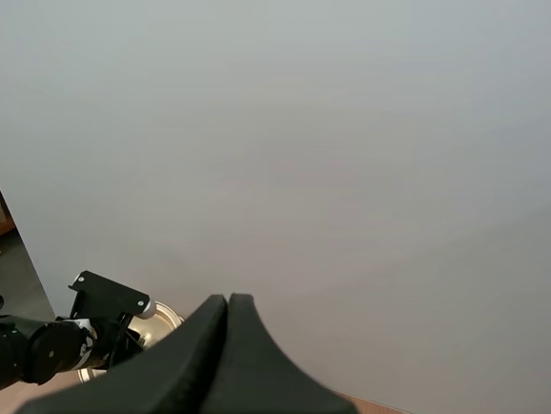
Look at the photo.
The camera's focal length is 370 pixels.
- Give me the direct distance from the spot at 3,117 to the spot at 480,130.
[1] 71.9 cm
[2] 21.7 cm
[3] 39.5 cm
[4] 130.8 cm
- [1]
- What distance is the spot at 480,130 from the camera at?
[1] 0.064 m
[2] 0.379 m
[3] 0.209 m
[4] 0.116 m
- [2]
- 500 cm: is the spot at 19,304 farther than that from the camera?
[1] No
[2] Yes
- [1]
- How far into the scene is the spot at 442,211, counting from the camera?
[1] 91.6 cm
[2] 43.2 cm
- [2]
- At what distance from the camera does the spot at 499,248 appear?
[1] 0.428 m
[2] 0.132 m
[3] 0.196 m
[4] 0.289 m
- [1]
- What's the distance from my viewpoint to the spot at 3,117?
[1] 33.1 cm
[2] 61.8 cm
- [2]
